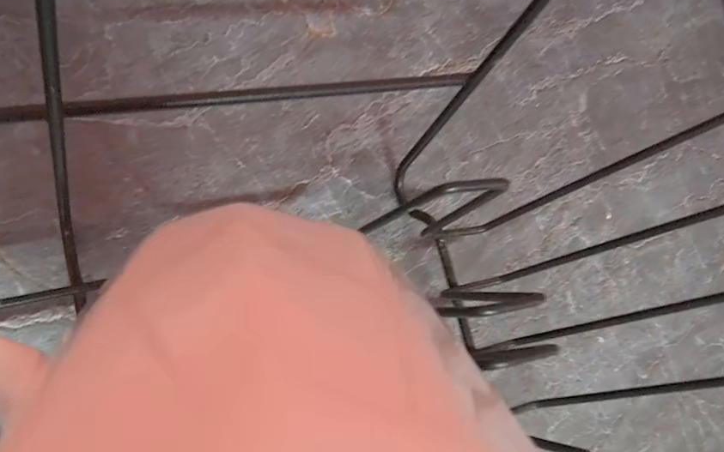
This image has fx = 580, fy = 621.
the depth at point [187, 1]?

Approximately 25 centimeters.

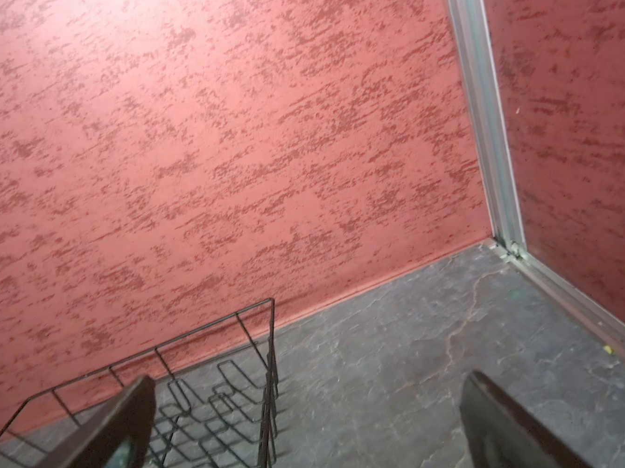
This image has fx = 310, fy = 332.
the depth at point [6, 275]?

Approximately 53 centimeters.

